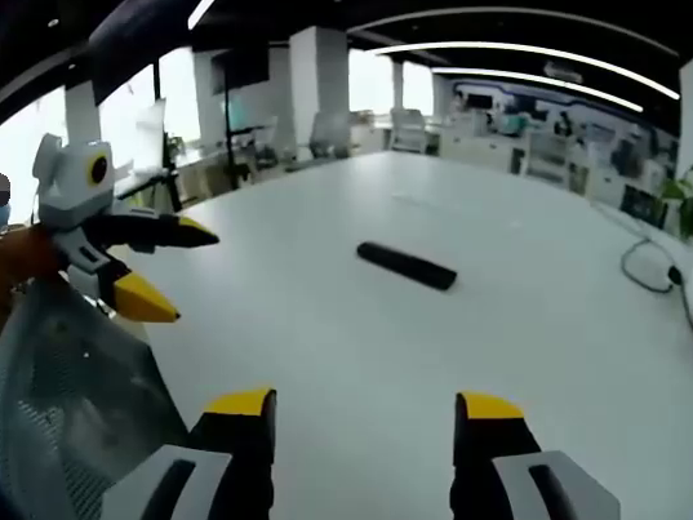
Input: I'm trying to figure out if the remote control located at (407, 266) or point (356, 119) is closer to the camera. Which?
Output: Should be the remote control located at (407, 266).
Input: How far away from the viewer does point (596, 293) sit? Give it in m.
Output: Roughly 0.282 m from the viewpoint.
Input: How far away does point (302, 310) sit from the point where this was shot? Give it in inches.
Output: It's about 12.2 in away.
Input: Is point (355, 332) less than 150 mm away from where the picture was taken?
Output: no
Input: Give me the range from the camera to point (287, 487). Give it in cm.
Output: The depth is 14.2 cm.
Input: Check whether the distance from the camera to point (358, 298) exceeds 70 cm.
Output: no
